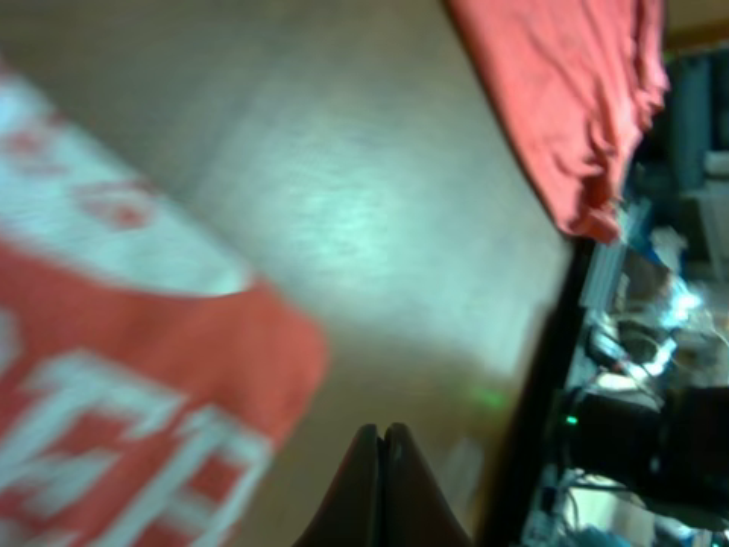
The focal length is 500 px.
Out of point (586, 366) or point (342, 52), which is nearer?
point (342, 52)

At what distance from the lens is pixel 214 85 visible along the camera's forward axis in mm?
195

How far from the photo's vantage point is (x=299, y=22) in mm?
220

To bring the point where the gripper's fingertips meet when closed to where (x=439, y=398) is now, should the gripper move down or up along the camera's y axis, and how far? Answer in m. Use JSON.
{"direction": "down", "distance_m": 0.047}

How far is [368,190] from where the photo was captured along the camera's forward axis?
0.26 meters

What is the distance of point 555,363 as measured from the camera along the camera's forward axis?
41.1 centimetres

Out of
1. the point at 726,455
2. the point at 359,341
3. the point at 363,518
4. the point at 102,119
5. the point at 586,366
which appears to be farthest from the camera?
the point at 586,366

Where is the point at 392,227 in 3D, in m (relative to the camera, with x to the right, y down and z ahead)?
(0.016, -0.026, 0.273)

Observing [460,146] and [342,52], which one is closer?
[342,52]

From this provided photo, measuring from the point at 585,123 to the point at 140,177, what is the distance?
402mm

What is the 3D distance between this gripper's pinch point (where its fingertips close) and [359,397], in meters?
0.17

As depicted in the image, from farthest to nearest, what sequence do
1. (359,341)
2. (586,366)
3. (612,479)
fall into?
1. (586,366)
2. (612,479)
3. (359,341)

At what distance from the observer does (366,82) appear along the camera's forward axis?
252 millimetres

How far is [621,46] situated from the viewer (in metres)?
0.50

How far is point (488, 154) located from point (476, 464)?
0.728ft

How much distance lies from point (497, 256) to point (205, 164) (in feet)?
0.74

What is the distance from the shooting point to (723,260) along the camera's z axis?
2.69m

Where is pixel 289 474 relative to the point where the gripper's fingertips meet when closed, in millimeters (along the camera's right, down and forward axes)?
(-39, 62, 141)

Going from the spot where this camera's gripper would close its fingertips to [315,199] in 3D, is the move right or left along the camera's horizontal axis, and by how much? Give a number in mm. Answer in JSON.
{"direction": "left", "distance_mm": 27}

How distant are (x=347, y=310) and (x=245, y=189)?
0.269 feet

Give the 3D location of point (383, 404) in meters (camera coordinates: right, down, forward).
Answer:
(0.011, 0.074, 0.279)

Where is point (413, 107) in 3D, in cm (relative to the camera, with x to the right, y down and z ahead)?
(2.8, -9.4, 27.9)

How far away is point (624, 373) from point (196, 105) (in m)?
0.42

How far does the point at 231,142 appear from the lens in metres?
0.20

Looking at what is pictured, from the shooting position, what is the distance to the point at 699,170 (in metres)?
2.33

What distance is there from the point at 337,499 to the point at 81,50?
16.5cm

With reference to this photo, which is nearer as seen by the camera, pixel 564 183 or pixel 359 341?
pixel 359 341
